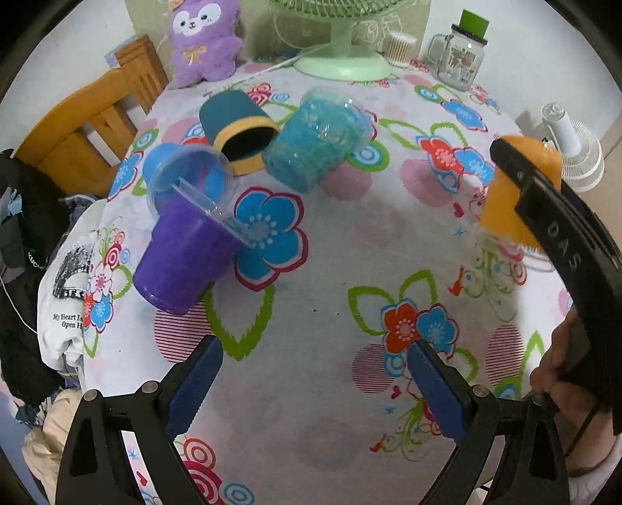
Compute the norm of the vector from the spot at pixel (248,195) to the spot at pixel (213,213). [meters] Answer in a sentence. Taking depth into account, the spot at pixel (248,195) and the spot at pixel (213,213) are 0.089 meters apart.
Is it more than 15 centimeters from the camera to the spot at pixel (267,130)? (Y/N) Y
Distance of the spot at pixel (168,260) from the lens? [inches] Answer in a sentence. The camera sees the spot at pixel (168,260) at a depth of 5.2 inches.
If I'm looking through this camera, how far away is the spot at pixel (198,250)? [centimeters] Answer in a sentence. The camera is separated from the spot at pixel (198,250) by 13.6 centimeters.
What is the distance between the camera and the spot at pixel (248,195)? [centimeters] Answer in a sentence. In camera coordinates, the spot at pixel (248,195) has a depth of 21.2 centimeters.
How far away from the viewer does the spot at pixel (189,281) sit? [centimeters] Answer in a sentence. The distance from the camera to the spot at pixel (189,281) is 14.3 centimeters.
